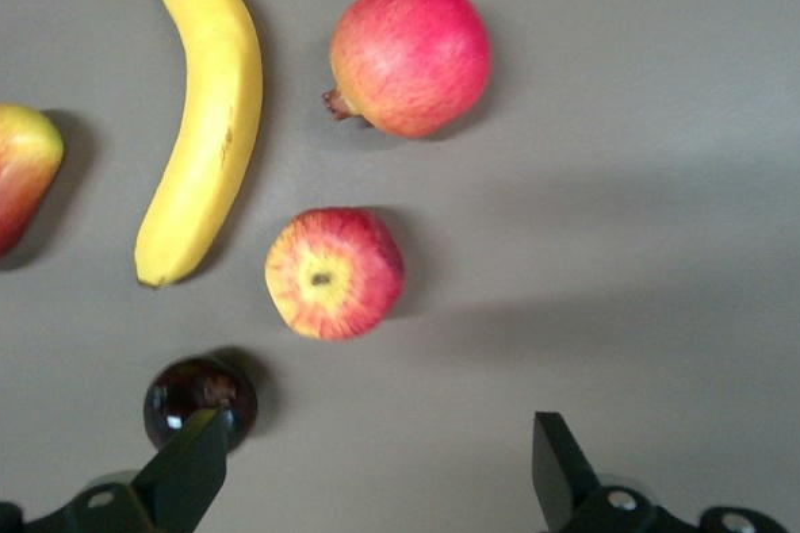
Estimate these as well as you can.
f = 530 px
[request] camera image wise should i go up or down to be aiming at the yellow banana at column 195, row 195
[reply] Up.
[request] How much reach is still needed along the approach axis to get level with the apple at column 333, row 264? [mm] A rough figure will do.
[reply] 91 millimetres.
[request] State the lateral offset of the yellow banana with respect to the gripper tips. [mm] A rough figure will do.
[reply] 107 millimetres to the left.
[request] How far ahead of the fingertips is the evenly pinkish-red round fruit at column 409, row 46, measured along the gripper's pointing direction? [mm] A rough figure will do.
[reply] 78 millimetres.
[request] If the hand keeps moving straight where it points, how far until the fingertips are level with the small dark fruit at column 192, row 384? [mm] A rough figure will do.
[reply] 115 millimetres.
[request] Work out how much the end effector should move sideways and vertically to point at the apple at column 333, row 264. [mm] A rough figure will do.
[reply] 27 millimetres to the left; 44 millimetres up.
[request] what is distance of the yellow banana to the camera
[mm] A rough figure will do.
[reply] 282 millimetres.
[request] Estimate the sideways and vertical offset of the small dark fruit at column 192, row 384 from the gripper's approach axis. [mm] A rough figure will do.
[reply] 108 millimetres to the left; 25 millimetres down.
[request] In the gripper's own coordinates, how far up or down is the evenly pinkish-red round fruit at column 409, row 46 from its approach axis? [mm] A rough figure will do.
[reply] 142 millimetres up.
